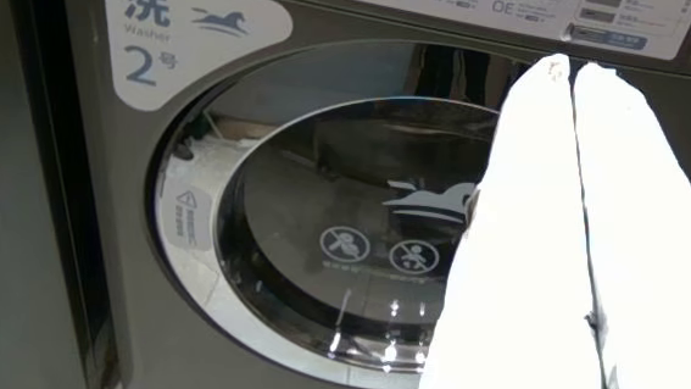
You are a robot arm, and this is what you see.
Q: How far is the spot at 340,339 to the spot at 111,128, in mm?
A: About 375 millimetres.
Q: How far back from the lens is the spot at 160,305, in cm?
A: About 98.5 centimetres.
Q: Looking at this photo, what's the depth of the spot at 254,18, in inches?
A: About 25.9 inches.
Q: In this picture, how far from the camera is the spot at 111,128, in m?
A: About 0.786 metres.
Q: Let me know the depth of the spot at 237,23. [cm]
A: About 66.4 centimetres.
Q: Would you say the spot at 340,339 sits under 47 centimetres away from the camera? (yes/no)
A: No.
